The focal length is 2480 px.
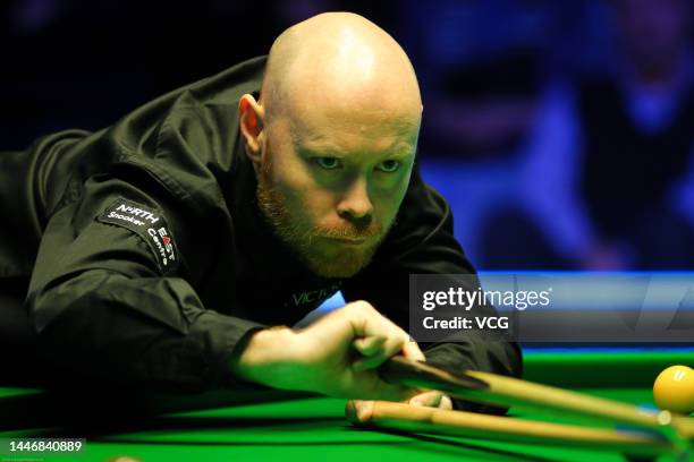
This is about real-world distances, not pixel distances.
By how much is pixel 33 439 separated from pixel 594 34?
26.6 ft

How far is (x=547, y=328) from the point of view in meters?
8.05

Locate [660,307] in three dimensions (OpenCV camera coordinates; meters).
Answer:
(1.04, 0.25, 8.20)

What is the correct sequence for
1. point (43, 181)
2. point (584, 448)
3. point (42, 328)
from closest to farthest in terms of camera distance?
point (584, 448), point (42, 328), point (43, 181)

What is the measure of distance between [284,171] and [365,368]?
1407 mm

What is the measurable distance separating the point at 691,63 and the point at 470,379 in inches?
348

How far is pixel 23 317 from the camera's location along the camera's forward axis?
697 centimetres

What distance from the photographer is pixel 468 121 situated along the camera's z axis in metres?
13.1

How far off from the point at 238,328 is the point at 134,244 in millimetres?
705

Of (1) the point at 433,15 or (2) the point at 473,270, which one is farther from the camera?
(1) the point at 433,15

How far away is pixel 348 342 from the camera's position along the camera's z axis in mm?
4801

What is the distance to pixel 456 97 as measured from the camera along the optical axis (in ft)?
42.7

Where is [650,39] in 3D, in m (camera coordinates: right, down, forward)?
(1.63, -1.03, 13.33)

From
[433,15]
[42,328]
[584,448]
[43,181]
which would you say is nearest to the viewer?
[584,448]

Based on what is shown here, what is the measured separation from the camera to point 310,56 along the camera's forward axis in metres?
6.17

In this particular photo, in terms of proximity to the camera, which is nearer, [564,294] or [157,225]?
[157,225]

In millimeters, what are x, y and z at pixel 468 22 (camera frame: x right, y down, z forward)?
(646, -1109, 13133)

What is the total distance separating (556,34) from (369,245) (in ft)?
23.4

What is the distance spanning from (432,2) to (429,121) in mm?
637

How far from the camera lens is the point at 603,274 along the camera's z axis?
8672 millimetres

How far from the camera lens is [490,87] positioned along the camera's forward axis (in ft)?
42.9

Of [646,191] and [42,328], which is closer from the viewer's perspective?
[42,328]

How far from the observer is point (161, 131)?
6570 mm
